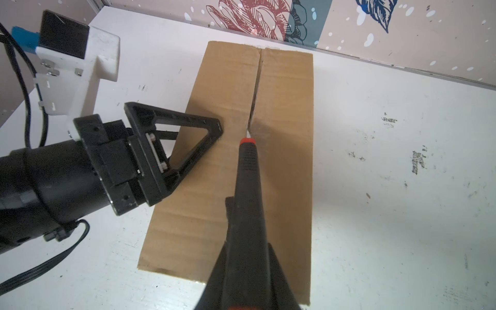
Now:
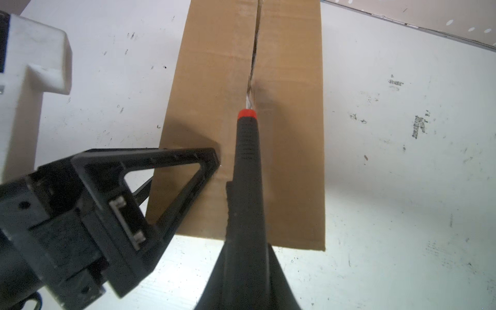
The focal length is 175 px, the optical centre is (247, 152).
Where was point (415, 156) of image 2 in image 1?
[418, 192]
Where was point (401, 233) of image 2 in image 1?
[413, 277]
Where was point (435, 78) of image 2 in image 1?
[427, 114]
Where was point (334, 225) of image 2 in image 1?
[342, 269]
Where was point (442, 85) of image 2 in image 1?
[435, 120]
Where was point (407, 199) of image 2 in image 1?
[416, 238]
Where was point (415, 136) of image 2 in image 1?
[415, 172]
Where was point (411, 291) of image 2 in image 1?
out of view
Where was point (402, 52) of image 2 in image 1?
[392, 91]
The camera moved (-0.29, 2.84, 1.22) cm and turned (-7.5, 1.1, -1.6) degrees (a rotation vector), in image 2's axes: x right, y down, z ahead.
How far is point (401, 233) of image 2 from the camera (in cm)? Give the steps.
Match in image 1: (413, 277)
Lens distortion: small, but non-square pixels can throw off triangulation
Depth by eye ≈ 28.5 cm
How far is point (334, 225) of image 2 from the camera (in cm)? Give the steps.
Match in image 1: (342, 269)
Lens distortion: small, but non-square pixels can throw off triangulation
Depth by eye ≈ 28.4 cm
